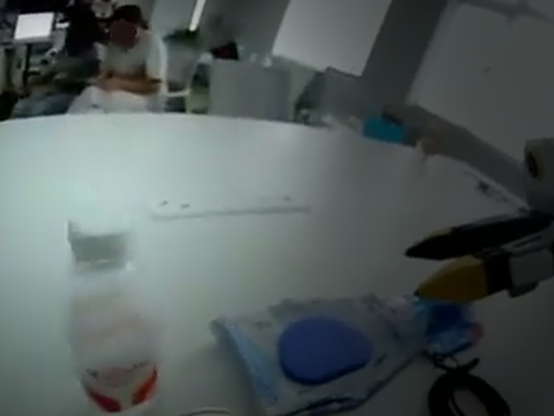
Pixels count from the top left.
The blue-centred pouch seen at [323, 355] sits 32cm from the camera.
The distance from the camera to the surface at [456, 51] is 244cm.
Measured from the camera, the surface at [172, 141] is 79cm away.
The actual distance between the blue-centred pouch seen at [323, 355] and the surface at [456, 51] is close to 292cm.
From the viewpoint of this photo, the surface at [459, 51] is 242cm away.
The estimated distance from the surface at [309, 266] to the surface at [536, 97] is 247cm.
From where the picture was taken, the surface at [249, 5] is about 475cm away.
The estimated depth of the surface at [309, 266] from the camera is 48cm.
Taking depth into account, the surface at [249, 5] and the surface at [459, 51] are 347cm apart.
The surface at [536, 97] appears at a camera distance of 195cm.
